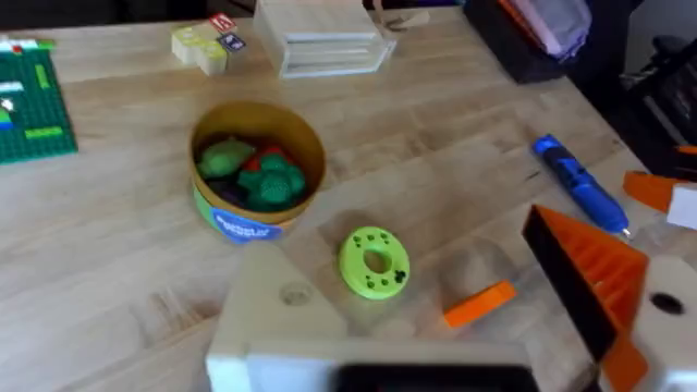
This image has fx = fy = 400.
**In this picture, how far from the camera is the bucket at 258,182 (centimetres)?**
~39.3 centimeters

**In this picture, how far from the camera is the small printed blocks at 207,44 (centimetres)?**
~53.5 centimeters

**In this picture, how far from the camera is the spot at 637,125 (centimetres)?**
~163.1 centimeters

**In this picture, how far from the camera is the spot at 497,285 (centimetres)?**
~44.5 centimeters

